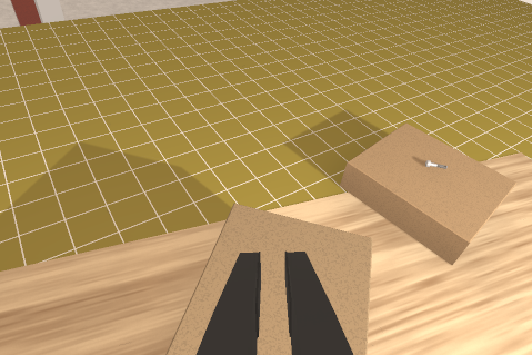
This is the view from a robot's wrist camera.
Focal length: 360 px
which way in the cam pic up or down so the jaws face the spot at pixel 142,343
Down in the wrist-cam view.
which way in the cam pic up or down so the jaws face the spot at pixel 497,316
Down in the wrist-cam view.
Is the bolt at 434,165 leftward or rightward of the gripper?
Right, judging by the image.
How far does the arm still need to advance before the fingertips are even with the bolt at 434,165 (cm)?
Around 17.8 cm to go.
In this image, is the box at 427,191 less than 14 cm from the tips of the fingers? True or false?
false
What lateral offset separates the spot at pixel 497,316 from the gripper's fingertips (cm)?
Best guess: 15.3 cm to the right.
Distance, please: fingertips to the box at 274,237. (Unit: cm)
6.0 cm away.
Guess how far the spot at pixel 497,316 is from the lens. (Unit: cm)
I'd estimate 24.5 cm.
